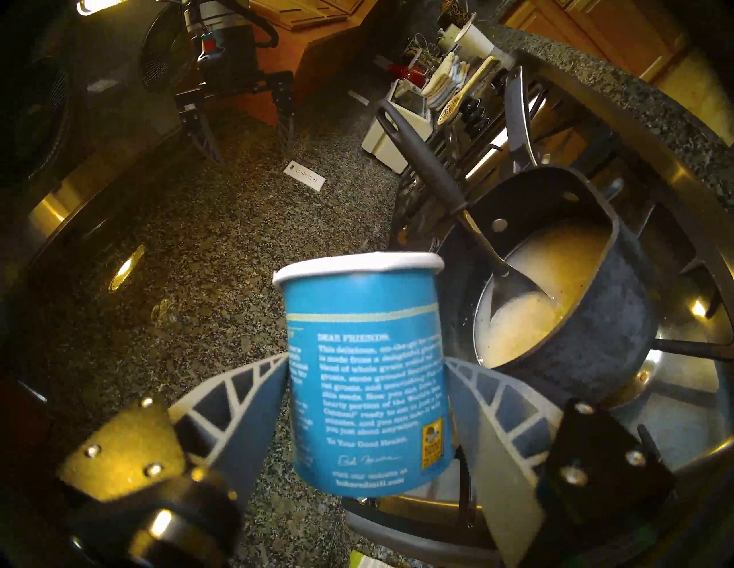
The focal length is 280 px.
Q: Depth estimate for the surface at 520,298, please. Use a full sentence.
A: From the lens, the surface at 520,298 is about 21.4 cm away.
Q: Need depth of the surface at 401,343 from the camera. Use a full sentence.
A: The distance between the lens and the surface at 401,343 is 8.9 cm.
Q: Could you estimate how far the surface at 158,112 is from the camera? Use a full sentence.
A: The surface at 158,112 has a depth from the camera of 51.8 cm.
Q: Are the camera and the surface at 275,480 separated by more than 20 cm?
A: yes
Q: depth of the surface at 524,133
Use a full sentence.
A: The depth of the surface at 524,133 is 20.7 cm.
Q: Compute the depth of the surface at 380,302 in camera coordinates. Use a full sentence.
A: Along the camera's viewing axis, the surface at 380,302 is 8.8 cm out.
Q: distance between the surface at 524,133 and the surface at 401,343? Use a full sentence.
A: The Euclidean distance from the surface at 524,133 to the surface at 401,343 measures 21.8 cm.
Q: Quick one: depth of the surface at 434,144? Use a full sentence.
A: The photo places the surface at 434,144 at a depth of 77.4 cm.
